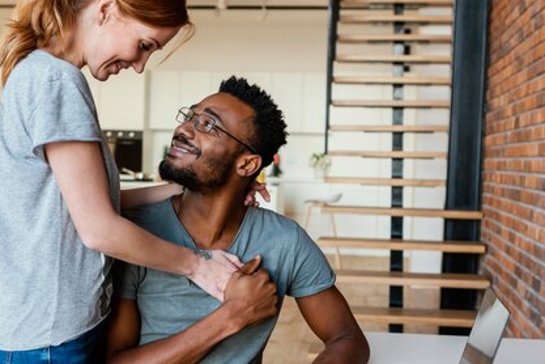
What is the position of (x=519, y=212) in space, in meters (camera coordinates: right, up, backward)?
(1.18, -0.15, -3.99)

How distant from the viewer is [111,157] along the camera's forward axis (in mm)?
1523

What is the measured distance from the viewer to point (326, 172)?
10373mm

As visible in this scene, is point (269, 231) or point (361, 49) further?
point (361, 49)

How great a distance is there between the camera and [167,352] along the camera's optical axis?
4.94 ft

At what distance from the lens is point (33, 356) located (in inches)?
53.5

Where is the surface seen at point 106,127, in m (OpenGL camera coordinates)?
(-2.22, 0.72, -10.94)

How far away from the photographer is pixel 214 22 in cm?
1037

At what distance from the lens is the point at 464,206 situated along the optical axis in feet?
17.6

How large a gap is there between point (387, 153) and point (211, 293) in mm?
4073

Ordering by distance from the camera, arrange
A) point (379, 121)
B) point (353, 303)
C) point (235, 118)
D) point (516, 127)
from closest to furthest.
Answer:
1. point (235, 118)
2. point (516, 127)
3. point (353, 303)
4. point (379, 121)

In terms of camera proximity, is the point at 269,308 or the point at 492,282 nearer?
the point at 269,308

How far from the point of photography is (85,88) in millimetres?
1412

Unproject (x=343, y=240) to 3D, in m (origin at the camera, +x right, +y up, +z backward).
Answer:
(0.43, -0.36, -5.09)

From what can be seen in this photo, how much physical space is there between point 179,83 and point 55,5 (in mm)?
9367

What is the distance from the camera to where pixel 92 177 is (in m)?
1.36

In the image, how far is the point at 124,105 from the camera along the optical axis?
1072 cm

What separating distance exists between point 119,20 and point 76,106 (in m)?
0.20

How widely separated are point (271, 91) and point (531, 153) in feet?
22.6

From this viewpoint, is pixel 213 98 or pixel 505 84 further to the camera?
pixel 505 84

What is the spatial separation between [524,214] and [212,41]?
720cm

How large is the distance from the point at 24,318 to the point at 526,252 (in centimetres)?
285

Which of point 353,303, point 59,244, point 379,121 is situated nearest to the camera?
point 59,244
